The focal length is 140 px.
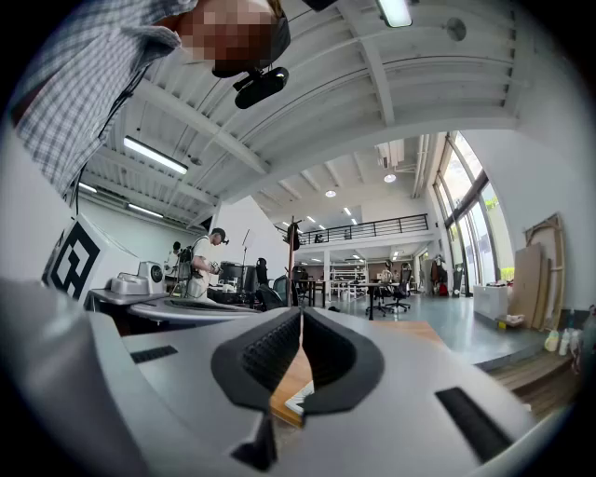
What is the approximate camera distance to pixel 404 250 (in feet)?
16.566

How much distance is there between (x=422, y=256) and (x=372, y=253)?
6.725 ft

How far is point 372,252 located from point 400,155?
3941mm

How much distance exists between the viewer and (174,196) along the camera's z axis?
2.604 m

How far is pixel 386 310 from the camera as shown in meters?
2.662

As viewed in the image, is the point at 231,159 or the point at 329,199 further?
the point at 329,199

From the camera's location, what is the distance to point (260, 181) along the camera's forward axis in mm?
2264

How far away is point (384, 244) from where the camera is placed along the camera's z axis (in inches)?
208.34

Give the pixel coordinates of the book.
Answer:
[297, 401]

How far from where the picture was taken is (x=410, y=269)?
2.701 m

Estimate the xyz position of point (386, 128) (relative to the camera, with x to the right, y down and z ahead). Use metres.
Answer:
(0.953, -1.266, 1.213)

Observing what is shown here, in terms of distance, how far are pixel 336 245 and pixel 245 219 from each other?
3777 mm

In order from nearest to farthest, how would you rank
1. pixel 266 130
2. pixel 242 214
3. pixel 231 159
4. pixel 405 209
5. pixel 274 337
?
pixel 274 337 < pixel 266 130 < pixel 231 159 < pixel 242 214 < pixel 405 209

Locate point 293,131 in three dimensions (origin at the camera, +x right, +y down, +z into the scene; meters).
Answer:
(-0.112, -1.440, 1.618)

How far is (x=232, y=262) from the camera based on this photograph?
3093mm

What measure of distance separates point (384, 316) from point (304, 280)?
2.185 meters

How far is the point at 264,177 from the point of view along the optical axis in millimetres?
2197

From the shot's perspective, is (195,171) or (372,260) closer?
(195,171)
